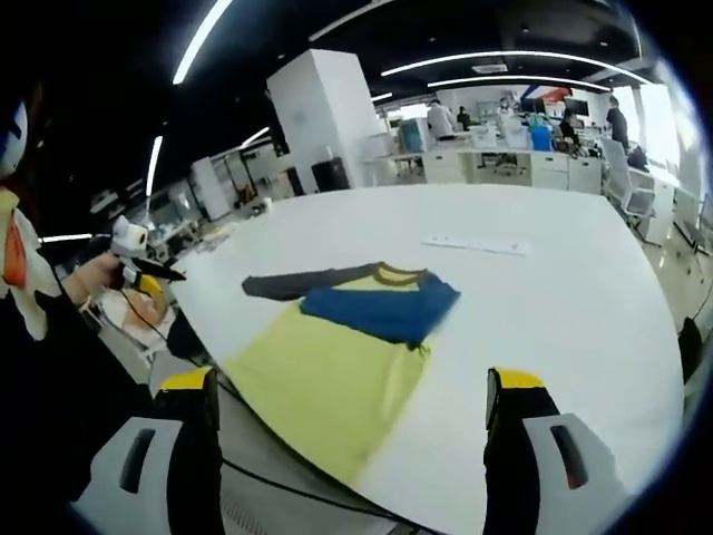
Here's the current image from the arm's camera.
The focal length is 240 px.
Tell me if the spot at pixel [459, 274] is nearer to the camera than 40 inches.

yes

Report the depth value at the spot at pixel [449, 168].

about 85.9 inches

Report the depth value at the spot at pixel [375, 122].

about 122.0 inches

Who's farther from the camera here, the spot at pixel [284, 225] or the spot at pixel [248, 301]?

the spot at pixel [284, 225]

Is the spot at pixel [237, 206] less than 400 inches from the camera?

yes

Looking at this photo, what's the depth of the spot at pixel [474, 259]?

about 20.4 inches

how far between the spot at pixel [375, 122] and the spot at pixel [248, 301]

about 135.9 inches

